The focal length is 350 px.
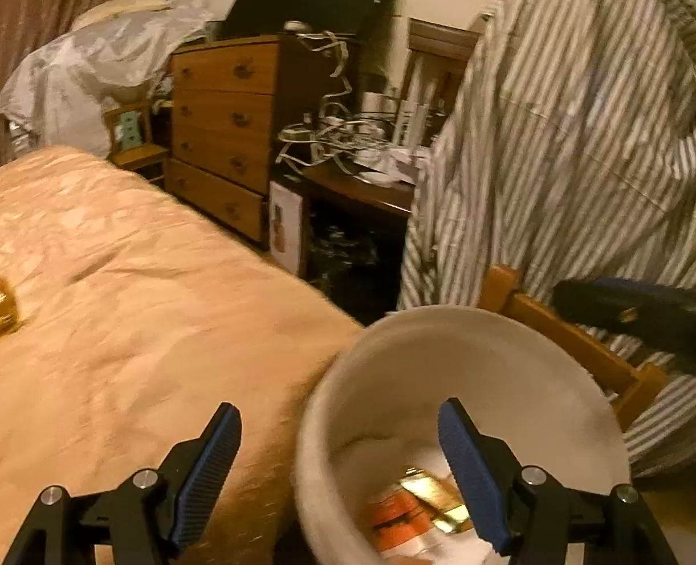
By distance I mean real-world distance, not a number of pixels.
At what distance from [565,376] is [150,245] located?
453mm

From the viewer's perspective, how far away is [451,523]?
28.1cm

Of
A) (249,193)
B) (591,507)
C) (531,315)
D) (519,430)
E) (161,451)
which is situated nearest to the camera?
(591,507)

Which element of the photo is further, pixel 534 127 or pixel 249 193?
pixel 249 193

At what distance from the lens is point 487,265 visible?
64.4 centimetres

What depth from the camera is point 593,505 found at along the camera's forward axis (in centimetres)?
6.0

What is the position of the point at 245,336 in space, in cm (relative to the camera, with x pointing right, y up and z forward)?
(-8.2, -4.3, 27.1)

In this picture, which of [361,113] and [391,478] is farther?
[361,113]

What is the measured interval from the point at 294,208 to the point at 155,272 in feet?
2.69

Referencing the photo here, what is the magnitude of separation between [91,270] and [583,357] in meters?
0.57

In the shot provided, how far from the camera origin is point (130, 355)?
0.24m

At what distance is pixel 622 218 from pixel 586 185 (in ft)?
0.30

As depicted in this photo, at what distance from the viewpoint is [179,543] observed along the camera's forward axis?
0.179ft

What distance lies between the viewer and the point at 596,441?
0.21 meters

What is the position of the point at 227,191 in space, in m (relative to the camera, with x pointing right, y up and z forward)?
(-0.493, 0.388, 1.356)

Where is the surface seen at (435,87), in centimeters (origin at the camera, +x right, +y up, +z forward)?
(29.4, 66.7, 102.6)

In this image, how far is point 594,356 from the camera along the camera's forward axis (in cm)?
31.6

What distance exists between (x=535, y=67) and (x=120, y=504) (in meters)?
0.78

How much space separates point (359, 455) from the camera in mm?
326

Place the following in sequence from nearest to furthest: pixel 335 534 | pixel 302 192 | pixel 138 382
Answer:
pixel 335 534
pixel 138 382
pixel 302 192

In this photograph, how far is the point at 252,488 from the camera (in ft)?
0.65

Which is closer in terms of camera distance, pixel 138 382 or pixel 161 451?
pixel 161 451

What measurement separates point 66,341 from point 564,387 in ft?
1.49
